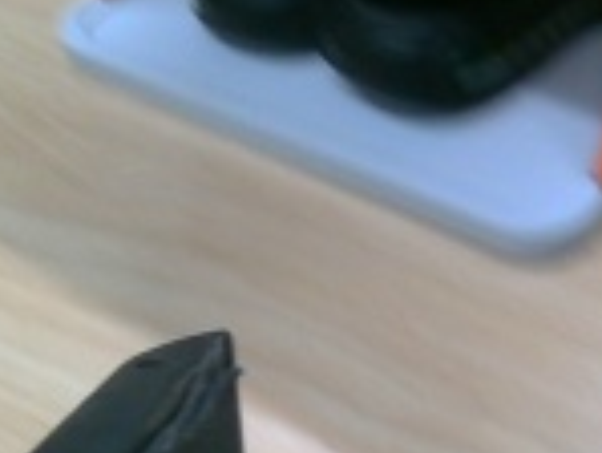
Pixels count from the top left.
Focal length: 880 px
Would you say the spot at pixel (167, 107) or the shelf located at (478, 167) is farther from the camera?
the spot at pixel (167, 107)

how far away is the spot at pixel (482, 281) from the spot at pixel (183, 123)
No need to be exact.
14 cm

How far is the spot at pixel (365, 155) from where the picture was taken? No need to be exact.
30 cm

